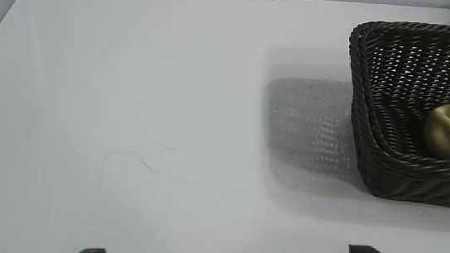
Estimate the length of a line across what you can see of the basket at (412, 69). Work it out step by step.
Physical size ≈ 18.8 cm
Edges: (420, 23), (420, 202)
Apparent size = 202 - 23 = 179 px
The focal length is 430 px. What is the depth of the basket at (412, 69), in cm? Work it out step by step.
Distance from the camera = focal length * physical size / apparent size = 430 * 18.8 / 179 = 45.2 cm
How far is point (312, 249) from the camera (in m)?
0.39
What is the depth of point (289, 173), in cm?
44.8
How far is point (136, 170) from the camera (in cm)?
43.7
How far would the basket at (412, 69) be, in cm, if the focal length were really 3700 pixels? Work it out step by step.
Distance from the camera = focal length * physical size / apparent size = 3700 * 18.8 / 179 = 388.6 cm
